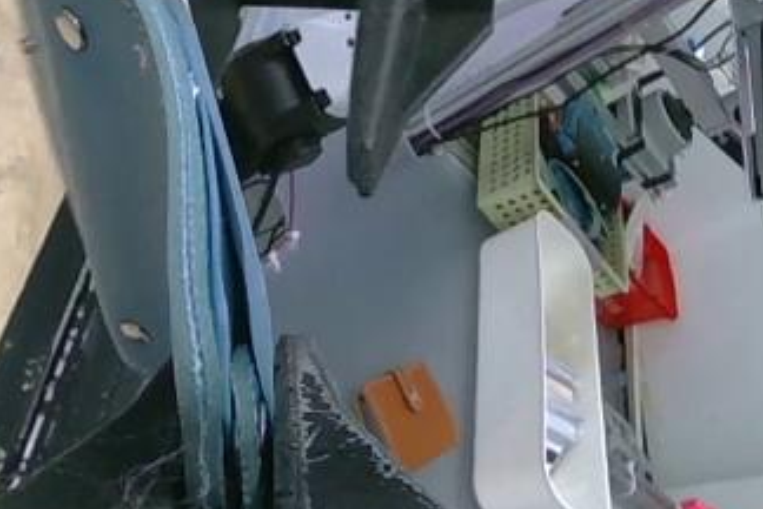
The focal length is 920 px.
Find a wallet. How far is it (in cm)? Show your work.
Location: (401, 406)
Edges: (384, 373), (433, 459)
Apparent span = √((433 − 384)² + (459 − 373)²) = 99 px
True span ≈ 8.3 cm
Depth = focal length × true span / apparent span = 920 × 8.3 / 99 = 77.1 cm
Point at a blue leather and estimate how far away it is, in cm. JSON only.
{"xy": [130, 100], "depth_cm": 11.9}
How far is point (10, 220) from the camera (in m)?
0.582
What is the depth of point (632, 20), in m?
0.861
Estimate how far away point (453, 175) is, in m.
1.046
